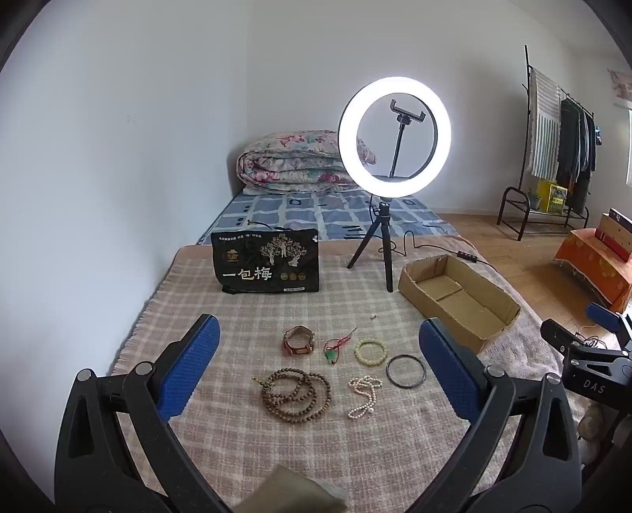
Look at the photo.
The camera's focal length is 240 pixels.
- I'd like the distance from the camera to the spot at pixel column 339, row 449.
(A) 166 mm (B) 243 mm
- (B)
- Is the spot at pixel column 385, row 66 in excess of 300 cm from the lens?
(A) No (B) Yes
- (A)
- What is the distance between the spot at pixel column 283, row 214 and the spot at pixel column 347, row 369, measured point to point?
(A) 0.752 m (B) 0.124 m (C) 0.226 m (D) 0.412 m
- (A)
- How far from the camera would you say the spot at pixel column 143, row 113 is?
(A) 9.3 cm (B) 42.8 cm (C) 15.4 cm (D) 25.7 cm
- (B)
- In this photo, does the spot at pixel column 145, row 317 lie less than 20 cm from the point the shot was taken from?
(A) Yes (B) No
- (B)
